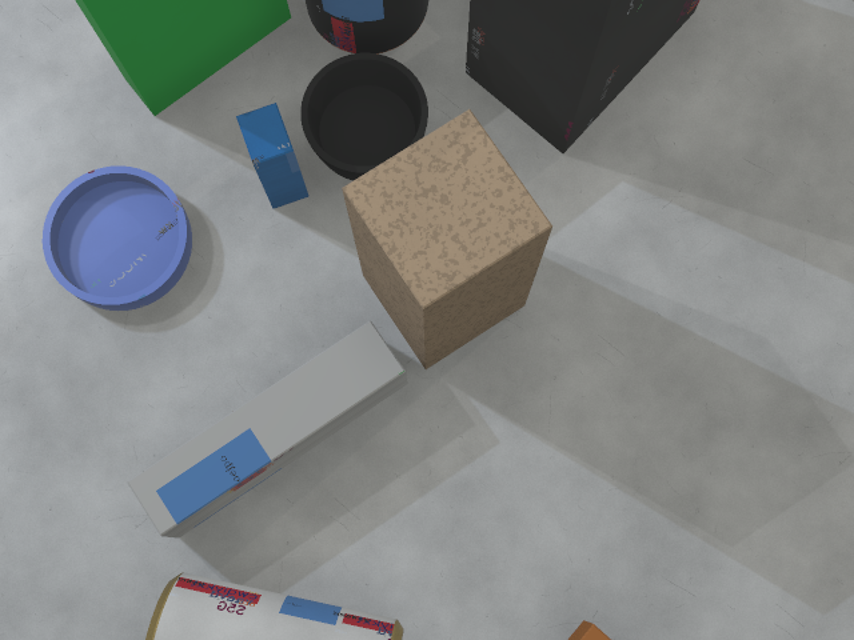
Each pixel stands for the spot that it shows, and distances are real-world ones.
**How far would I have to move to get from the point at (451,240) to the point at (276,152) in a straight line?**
approx. 14 centimeters

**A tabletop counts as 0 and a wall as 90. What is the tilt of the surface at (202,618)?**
approx. 28°

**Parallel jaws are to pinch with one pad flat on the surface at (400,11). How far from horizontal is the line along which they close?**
approx. 0°

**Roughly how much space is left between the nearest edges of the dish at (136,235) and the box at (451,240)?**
approx. 10 centimeters

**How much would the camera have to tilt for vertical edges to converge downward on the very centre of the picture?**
approx. 12°

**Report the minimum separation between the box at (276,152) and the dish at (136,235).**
approx. 5 centimeters

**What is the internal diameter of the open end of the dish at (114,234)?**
approx. 7 centimeters

